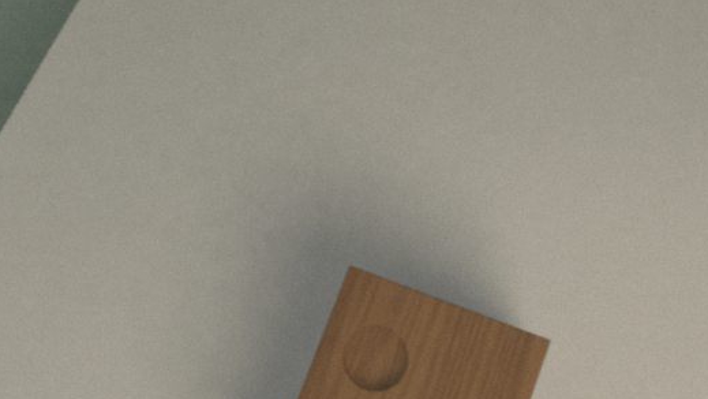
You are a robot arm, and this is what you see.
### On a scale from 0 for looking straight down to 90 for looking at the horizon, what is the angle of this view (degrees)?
15°.

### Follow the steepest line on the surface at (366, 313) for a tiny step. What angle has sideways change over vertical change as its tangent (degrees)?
90°.

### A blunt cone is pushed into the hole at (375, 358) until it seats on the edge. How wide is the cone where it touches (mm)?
25mm.

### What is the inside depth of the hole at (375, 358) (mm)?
3mm.

